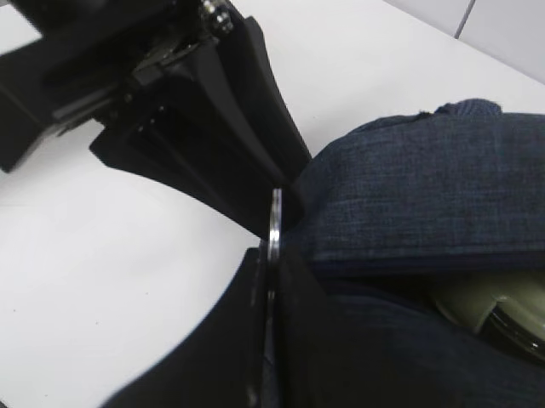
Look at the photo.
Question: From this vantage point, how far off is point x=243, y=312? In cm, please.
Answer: 8.4 cm

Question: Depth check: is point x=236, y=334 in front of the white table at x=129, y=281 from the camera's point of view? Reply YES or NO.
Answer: YES

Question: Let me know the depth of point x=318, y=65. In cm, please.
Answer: 53.1 cm

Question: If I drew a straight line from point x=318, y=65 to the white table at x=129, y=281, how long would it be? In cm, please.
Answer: 34.8 cm

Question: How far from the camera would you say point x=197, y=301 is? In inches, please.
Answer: 13.0 in

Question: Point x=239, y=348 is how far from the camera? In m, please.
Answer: 0.072 m

